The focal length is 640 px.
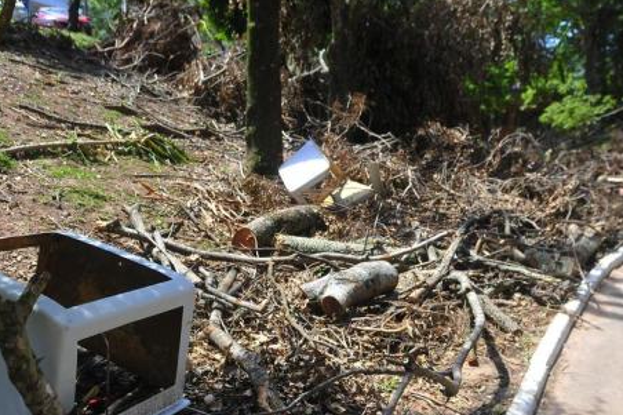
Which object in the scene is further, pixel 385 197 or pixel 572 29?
pixel 572 29

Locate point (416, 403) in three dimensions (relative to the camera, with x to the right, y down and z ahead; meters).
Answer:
(0.73, 1.36, 4.40)

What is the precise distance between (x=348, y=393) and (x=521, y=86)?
14.0m

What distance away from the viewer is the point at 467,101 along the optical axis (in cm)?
1432

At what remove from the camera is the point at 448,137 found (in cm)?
1129

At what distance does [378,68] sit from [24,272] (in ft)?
32.8

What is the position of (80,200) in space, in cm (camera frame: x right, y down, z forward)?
(-260, -8, 729)

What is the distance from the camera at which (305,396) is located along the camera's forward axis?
149 inches

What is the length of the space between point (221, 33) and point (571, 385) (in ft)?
43.6

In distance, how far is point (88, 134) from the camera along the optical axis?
30.9 ft

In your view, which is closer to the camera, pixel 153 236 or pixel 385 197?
pixel 153 236

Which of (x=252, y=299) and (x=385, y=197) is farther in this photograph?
(x=385, y=197)

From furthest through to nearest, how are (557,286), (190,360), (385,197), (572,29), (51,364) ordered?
1. (572,29)
2. (385,197)
3. (557,286)
4. (190,360)
5. (51,364)

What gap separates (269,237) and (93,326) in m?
3.77

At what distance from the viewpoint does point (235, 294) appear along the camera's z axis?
5.55 m

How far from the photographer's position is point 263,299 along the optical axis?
5445 mm

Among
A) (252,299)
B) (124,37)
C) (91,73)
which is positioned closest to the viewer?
(252,299)

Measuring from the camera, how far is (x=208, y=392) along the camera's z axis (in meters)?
4.19

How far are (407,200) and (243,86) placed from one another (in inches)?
224

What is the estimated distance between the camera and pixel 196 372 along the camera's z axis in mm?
4417

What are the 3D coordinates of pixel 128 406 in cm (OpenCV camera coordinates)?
(-108, 118, 381)

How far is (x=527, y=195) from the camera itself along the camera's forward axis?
9961mm

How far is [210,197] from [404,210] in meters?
2.53
